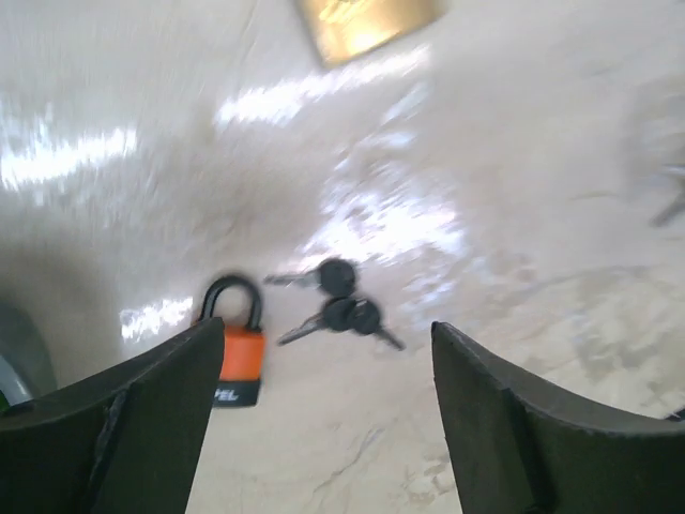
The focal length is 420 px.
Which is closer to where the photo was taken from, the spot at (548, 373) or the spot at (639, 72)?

the spot at (639, 72)

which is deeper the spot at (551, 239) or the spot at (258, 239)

The spot at (551, 239), I'd say.

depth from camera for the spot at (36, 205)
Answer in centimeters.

Around 20.0 cm.

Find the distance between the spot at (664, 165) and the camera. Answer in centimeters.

29.8 cm or so.

